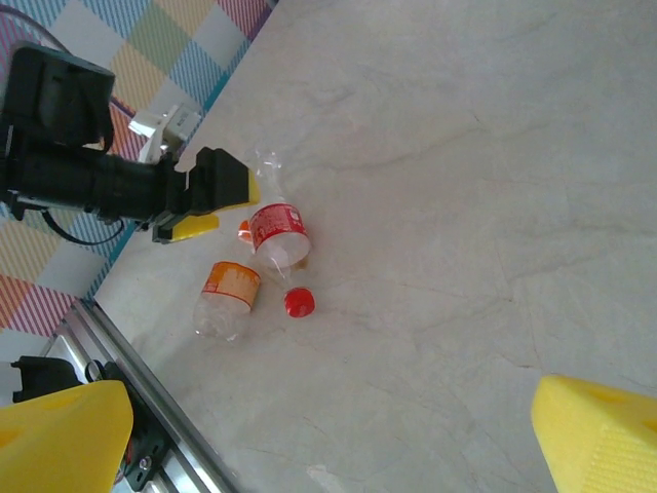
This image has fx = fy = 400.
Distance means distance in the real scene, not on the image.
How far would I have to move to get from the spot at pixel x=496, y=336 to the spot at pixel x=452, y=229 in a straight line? approx 11.0cm
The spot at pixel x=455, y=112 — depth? 44.3cm, roughly.
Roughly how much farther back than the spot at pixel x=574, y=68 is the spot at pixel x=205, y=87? Roughly 41.2cm.
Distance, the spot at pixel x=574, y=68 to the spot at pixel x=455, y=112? About 11.5cm apart.
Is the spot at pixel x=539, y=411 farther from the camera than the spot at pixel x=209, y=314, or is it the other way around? the spot at pixel x=209, y=314
